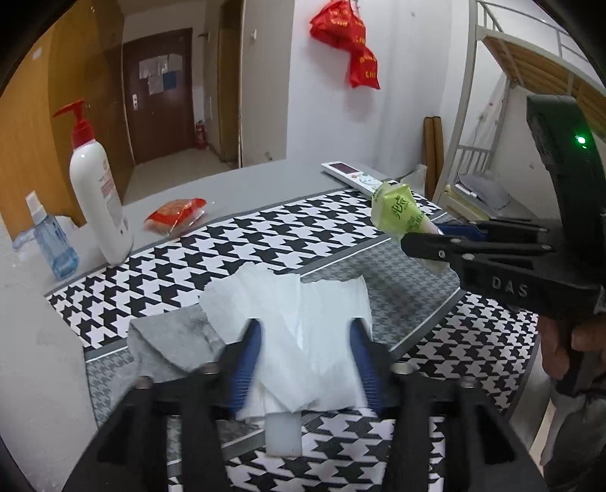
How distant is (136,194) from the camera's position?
193.7 cm

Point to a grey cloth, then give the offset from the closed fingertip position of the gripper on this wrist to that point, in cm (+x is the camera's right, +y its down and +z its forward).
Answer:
(171, 341), offset (-9.7, 2.2, 1.2)

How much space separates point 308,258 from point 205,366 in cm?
17.6

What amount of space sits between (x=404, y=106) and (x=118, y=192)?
8.785 feet

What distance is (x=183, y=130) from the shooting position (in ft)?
9.003

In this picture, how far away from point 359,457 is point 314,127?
1.425 meters

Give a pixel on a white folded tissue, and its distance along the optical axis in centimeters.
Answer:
[303,333], 16.6 centimeters

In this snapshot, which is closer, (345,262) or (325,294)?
(325,294)

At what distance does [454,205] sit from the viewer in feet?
3.653

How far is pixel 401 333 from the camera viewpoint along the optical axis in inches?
7.08

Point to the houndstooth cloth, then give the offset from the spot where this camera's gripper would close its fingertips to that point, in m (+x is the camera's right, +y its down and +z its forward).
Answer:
(265, 242), offset (-0.043, -0.057, 0.124)

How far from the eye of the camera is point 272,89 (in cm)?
108.2

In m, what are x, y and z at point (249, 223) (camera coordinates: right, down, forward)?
(-0.069, -0.049, 0.282)

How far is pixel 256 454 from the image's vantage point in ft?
0.354

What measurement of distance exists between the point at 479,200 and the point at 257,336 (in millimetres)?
1503

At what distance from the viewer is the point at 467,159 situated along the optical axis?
117.3cm

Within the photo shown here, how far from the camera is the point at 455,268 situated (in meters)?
0.114

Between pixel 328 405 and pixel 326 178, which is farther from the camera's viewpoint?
pixel 326 178

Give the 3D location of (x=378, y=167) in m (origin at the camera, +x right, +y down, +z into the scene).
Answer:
(0.583, -0.762, 1.673)

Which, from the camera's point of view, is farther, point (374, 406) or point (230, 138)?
point (230, 138)
